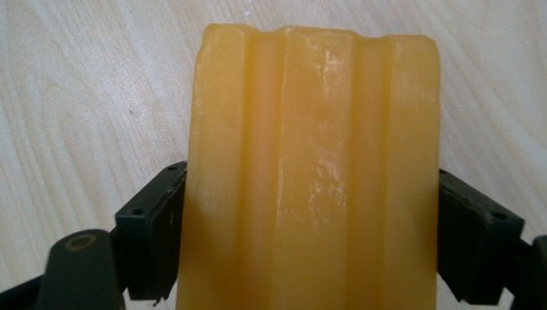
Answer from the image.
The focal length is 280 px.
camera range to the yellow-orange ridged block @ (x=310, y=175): 7.2 cm
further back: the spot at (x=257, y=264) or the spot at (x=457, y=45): The spot at (x=457, y=45)
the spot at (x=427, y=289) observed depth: 7.2 cm
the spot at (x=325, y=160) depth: 7.2 cm
